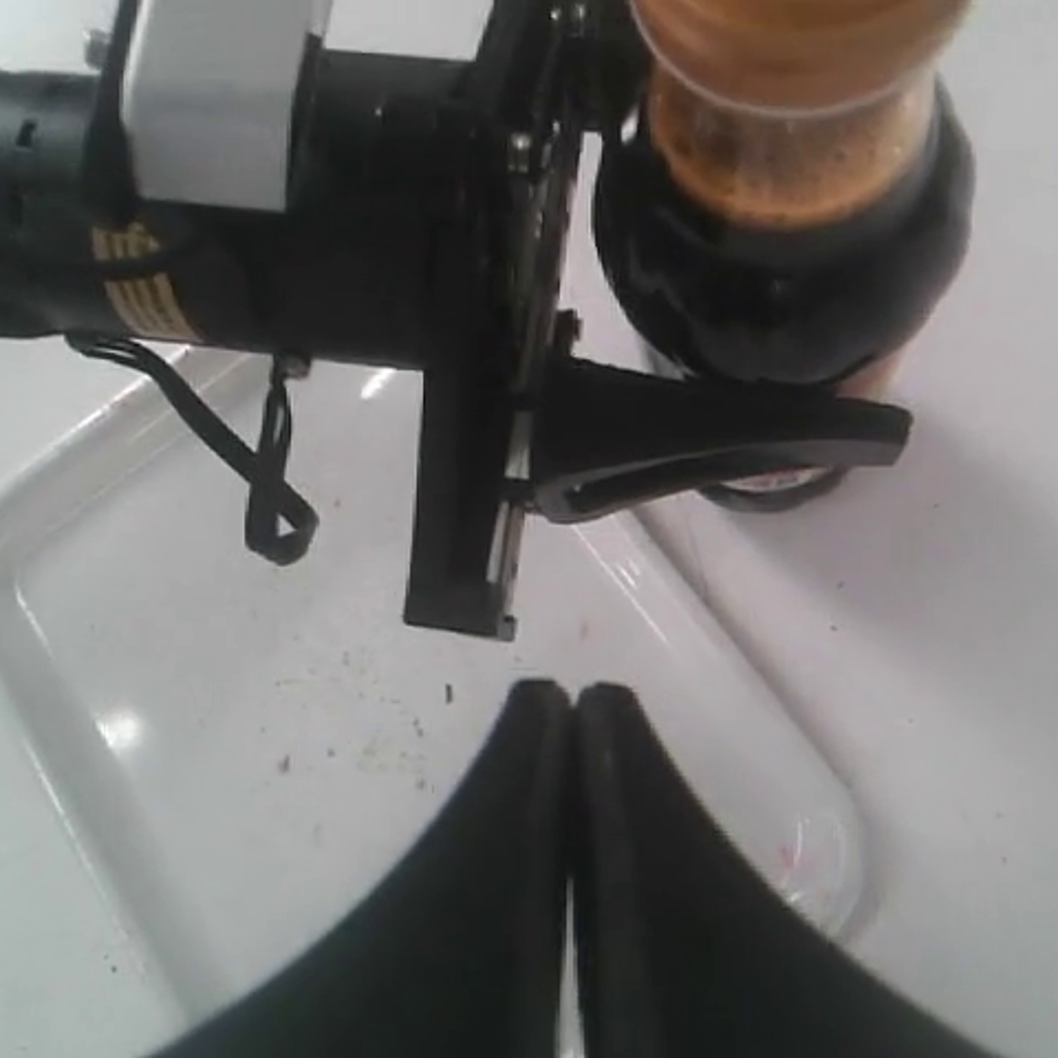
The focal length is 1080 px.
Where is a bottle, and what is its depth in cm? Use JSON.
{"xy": [785, 186], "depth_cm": 15.3}
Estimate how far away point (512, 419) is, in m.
0.215
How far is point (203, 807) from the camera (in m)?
0.336
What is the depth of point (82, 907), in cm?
33.4
